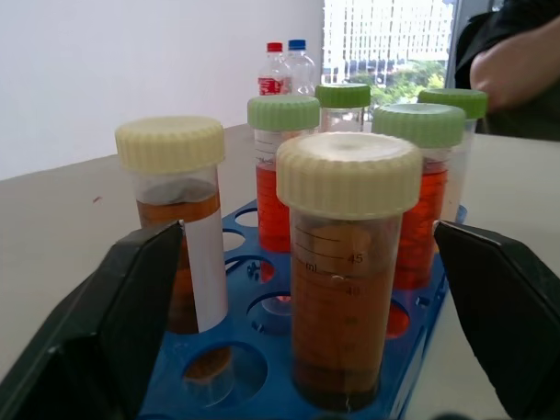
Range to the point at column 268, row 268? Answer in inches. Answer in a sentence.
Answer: The camera is 7.4 in from the point at column 268, row 268.
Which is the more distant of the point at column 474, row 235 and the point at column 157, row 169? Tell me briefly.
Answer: The point at column 157, row 169, by depth.
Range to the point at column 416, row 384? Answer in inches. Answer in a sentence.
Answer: I'd say 6.6 in.
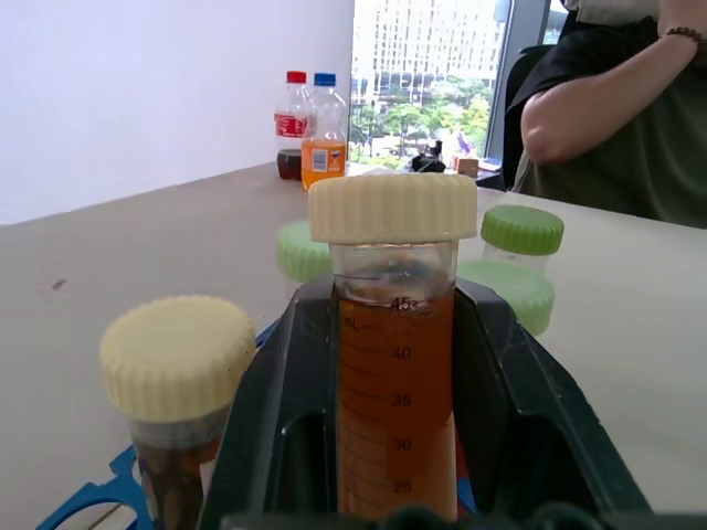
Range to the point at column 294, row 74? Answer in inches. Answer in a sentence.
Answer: The camera is 22.6 in from the point at column 294, row 74.
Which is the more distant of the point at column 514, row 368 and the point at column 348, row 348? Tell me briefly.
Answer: The point at column 348, row 348, by depth.
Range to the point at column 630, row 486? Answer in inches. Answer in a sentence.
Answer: I'd say 2.4 in.
